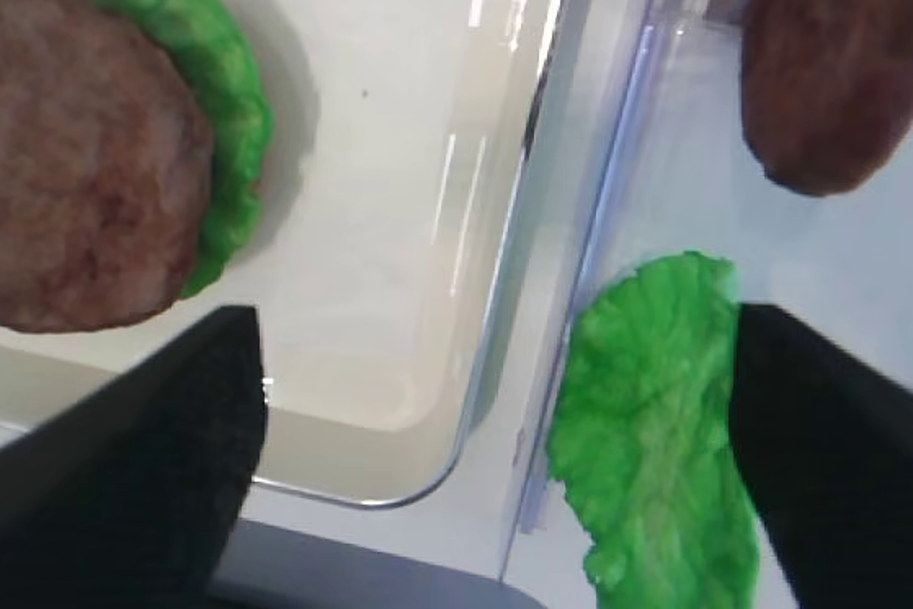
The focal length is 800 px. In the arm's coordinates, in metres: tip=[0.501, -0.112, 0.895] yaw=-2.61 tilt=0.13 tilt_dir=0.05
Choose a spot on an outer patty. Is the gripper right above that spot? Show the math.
Outer patty: at (90, 129)
Spot straight below the gripper: (542, 157)
Offset right in the image ≈ -0.104 m
Offset up in the image ≈ 0.016 m
Image right, in the arm's axes = (cos(yaw), sin(yaw)) = (cos(-2.61), sin(-2.61)) = (-0.862, -0.507)
Image up, in the arm's axes = (-sin(yaw), cos(yaw)) = (0.507, -0.862)
Move = offset right * image right + offset up * image up = -0.104 * (-0.862, -0.507) + 0.016 * (0.507, -0.862) = (0.098, 0.039) m
Goal = tip + move = (0.501, -0.112) + (0.098, 0.039) = (0.599, -0.073) m
Length of the move = sqrt(0.098^2 + 0.039^2) = 0.105 m
Lined up (within 0.02 m)? 0.105 >= 0.02, so no
